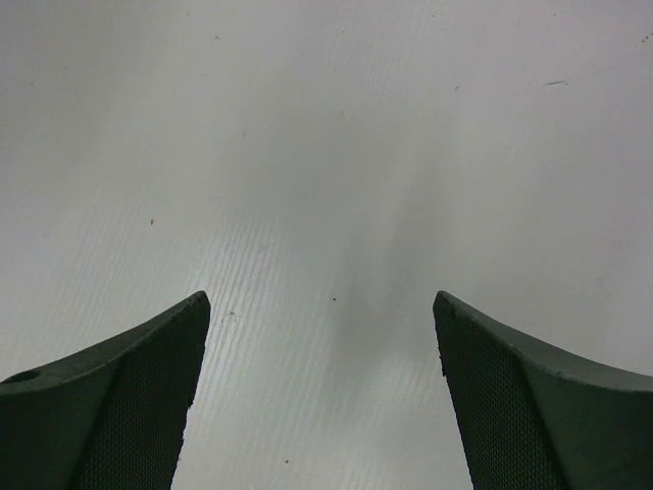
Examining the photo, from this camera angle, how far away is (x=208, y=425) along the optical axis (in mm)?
251

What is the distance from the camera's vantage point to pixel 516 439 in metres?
0.085

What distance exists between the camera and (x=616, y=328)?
0.772 ft

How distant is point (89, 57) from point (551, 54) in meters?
0.319

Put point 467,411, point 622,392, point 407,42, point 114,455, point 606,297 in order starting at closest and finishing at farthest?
point 622,392
point 114,455
point 467,411
point 606,297
point 407,42

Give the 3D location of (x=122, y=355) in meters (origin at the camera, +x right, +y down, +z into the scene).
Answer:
(-0.045, 0.024, 0.088)

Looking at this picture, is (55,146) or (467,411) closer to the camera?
(467,411)

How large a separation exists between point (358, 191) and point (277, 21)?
134mm

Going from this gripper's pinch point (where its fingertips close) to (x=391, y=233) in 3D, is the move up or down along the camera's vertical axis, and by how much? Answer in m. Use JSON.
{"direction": "up", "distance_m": 0.029}

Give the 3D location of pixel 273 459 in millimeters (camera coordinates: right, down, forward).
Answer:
(-31, 132, 245)

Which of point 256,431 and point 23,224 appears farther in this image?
point 23,224

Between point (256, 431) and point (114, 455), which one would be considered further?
point (256, 431)

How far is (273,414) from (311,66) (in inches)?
9.02

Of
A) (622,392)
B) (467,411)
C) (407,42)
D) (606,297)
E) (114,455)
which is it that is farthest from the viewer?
(407,42)

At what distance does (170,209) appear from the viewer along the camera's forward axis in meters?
0.268

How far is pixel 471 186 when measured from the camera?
252 mm

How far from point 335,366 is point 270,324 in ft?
0.159

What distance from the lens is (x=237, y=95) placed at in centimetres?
27.3

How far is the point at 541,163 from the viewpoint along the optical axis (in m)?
0.249

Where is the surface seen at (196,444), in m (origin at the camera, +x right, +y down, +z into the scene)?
(-0.081, 0.126, 0.250)

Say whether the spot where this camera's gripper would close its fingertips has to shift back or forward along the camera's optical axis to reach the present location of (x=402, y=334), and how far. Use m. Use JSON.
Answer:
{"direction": "forward", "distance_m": 0.097}

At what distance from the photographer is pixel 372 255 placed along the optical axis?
9.96 inches

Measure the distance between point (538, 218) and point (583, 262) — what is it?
3.7cm

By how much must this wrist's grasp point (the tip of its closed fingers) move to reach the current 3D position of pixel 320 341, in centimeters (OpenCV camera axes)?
(0.0, 3.9, 10.1)

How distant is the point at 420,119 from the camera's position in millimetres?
259

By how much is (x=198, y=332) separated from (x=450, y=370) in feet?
0.278

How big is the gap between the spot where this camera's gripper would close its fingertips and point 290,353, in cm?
11.4
